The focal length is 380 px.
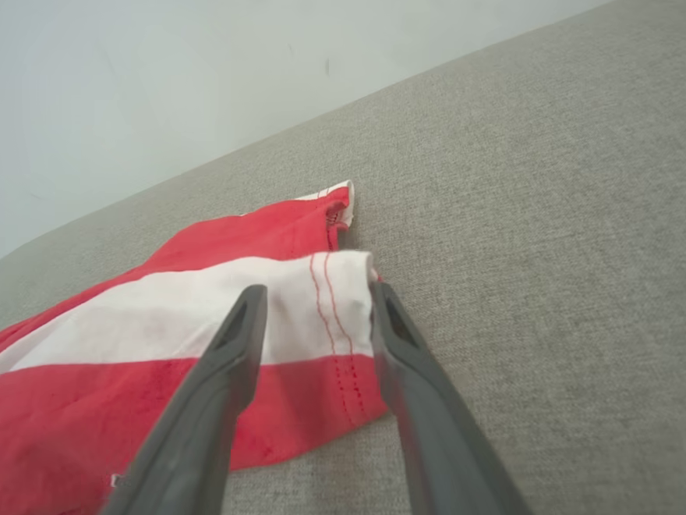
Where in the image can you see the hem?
(337,310)

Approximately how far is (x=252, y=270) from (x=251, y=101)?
502 mm

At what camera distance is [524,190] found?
168 millimetres

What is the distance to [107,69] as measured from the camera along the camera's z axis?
0.55 meters

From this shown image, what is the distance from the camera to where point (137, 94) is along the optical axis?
570 mm

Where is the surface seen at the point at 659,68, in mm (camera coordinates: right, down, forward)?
(159, -95, 196)

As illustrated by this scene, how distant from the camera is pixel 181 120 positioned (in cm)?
58.8

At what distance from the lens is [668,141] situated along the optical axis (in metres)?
0.16

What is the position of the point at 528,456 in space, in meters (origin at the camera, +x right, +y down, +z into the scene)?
(0.050, 0.054, 0.100)

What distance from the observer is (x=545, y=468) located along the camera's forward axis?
0.10 metres

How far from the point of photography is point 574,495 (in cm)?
9.1

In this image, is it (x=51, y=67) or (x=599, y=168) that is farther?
(x=51, y=67)

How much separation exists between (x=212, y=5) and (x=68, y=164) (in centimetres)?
38.3

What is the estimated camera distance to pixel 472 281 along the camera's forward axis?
0.14 meters

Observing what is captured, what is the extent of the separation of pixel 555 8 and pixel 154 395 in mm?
566

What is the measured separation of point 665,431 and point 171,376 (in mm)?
144

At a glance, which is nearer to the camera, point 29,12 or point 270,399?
point 270,399
